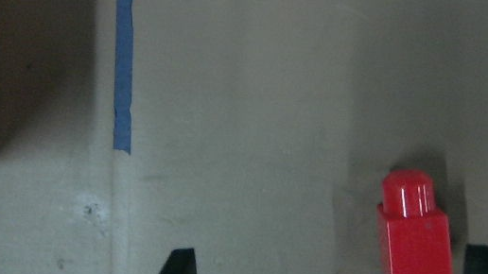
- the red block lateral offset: right by 0.046 metres
